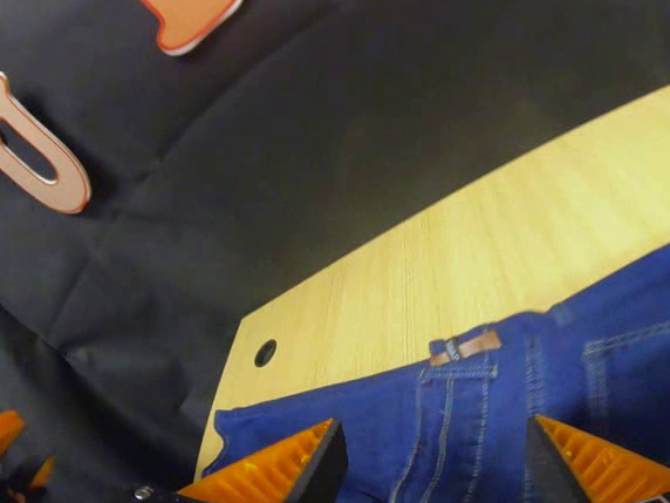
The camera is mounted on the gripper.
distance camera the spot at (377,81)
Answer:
33.6 centimetres
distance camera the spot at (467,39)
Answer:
29.7 centimetres
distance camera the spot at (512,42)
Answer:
29.5 centimetres
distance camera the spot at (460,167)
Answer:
41.1 centimetres
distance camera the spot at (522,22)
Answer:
27.7 centimetres
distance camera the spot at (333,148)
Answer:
39.2 centimetres
